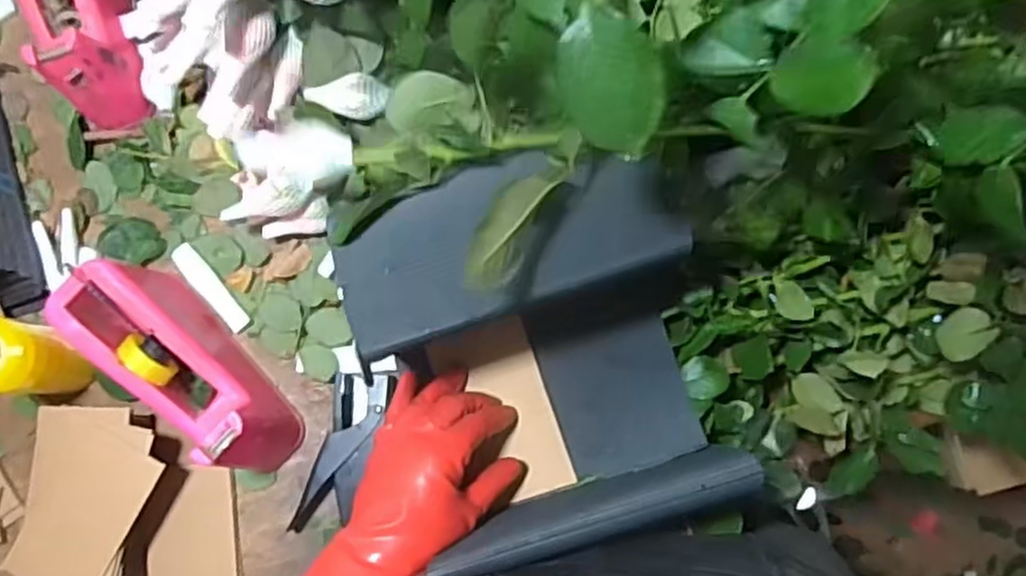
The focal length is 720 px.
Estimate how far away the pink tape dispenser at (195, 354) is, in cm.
58.3
